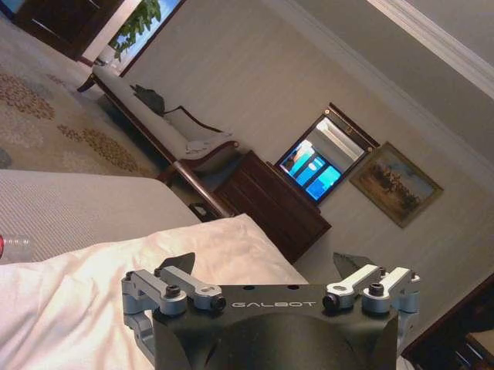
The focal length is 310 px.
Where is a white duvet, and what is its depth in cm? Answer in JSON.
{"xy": [62, 317], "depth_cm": 45.0}
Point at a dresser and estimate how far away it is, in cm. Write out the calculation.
Location: (256, 190)
Endpoints: (234, 171), (313, 241)
Size in pixels = √((313 - 234)² + (241 - 171)²) = 106 px
Physical size ≈ 110.2 cm
Depth = focal length · physical size / size in pixels = 310 · 110.2 / 106 = 322.3 cm
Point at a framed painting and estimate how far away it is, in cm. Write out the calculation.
Location: (390, 180)
Endpoints: (368, 160), (422, 209)
Size in pixels = √((422 - 368)² + (209 - 160)²) = 73 px
Physical size ≈ 79.5 cm
Depth = focal length · physical size / size in pixels = 310 · 79.5 / 73 = 337.6 cm
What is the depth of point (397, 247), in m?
3.378
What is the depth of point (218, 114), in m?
3.790
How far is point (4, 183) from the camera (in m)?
0.834
